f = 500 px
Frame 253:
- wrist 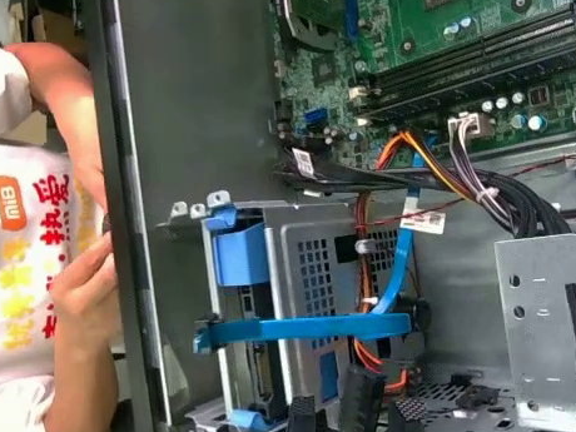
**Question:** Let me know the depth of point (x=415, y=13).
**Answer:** 32.7 centimetres

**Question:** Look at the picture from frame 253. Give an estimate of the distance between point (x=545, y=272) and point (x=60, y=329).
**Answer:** 55.0 centimetres

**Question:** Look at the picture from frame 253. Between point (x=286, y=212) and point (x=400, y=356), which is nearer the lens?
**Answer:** point (x=286, y=212)

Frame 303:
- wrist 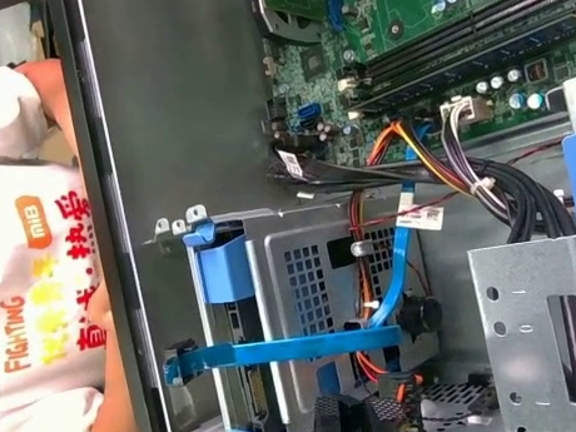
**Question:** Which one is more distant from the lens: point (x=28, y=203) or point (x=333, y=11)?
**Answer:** point (x=28, y=203)

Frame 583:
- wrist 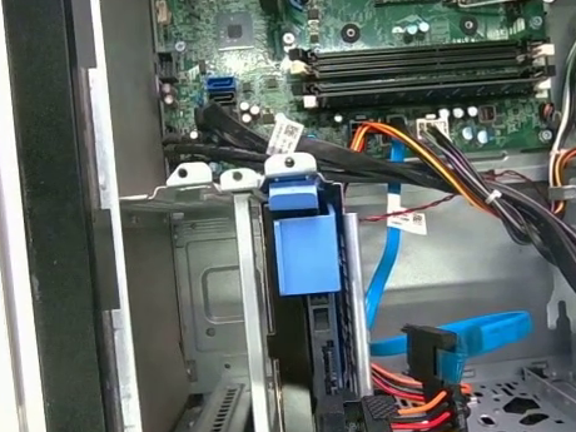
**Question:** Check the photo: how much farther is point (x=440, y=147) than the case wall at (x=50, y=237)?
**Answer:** 11.1 centimetres

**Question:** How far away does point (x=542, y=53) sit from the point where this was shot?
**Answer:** 28.9 centimetres

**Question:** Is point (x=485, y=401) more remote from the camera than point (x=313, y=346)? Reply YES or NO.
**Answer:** YES

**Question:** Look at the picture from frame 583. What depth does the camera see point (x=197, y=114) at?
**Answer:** 27.7 centimetres

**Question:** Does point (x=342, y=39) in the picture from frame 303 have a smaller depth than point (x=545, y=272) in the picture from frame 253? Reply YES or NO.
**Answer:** NO

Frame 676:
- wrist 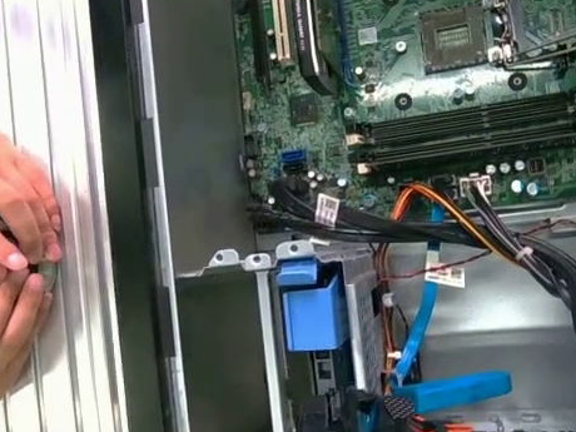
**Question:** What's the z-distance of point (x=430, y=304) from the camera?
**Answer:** 28.2 centimetres

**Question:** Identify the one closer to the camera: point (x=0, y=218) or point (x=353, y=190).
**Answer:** point (x=353, y=190)

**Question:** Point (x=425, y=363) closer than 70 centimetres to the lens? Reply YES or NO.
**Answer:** YES

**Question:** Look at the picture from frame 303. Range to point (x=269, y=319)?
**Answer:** 23.2 centimetres

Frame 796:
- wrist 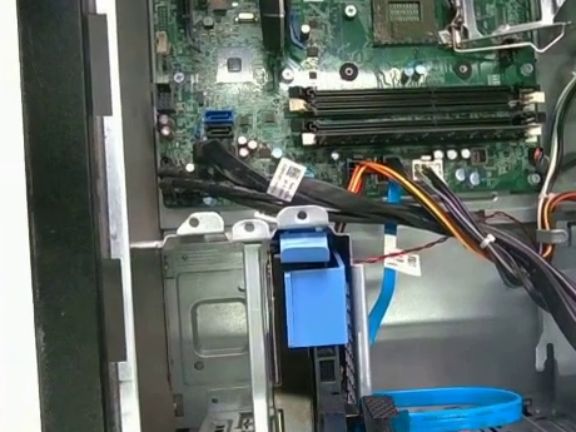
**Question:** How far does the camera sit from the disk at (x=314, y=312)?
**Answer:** 16.8 centimetres

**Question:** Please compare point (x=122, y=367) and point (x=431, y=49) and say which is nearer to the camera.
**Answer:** point (x=122, y=367)

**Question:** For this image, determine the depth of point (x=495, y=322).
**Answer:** 32.7 centimetres

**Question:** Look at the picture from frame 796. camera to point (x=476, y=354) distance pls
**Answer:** 32.6 centimetres

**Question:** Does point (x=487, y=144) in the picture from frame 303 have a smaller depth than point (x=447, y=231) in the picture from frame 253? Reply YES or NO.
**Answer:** YES

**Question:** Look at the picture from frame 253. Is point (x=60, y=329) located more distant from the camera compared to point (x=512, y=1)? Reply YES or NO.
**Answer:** YES

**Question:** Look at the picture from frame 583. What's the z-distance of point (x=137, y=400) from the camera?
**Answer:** 16.0 centimetres

